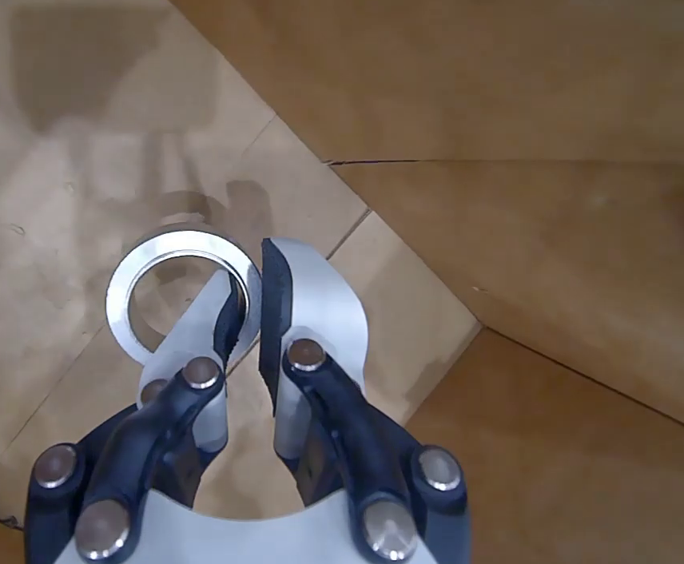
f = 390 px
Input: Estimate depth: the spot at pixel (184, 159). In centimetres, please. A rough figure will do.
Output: 15 cm
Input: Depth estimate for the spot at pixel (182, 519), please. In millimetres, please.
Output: 62 mm
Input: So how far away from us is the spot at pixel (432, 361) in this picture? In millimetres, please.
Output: 247 mm
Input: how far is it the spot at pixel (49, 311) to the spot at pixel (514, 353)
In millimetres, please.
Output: 233 mm
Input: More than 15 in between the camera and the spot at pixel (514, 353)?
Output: No
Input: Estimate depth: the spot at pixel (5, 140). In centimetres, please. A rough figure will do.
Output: 12 cm
